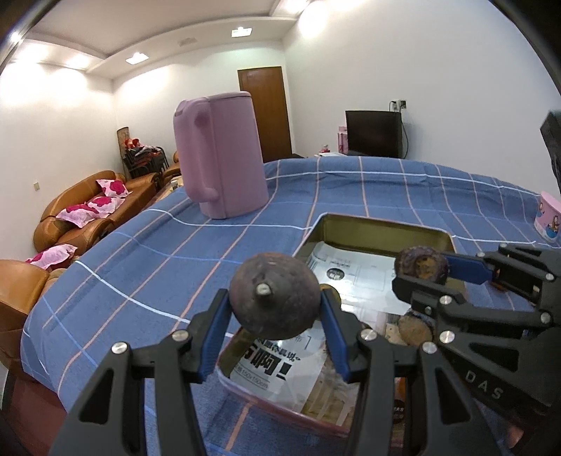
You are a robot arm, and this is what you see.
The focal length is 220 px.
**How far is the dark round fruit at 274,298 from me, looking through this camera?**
The dark round fruit at 274,298 sits about 93 mm away.

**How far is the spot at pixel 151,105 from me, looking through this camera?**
The spot at pixel 151,105 sits about 3051 mm away.

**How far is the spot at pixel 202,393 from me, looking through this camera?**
The spot at pixel 202,393 sits about 119 mm away.

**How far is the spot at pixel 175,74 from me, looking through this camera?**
The spot at pixel 175,74 sits about 2880 mm away.

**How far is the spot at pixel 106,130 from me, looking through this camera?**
The spot at pixel 106,130 sits about 2627 mm away.

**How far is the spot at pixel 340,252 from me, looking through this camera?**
The spot at pixel 340,252 sits about 240 mm away.

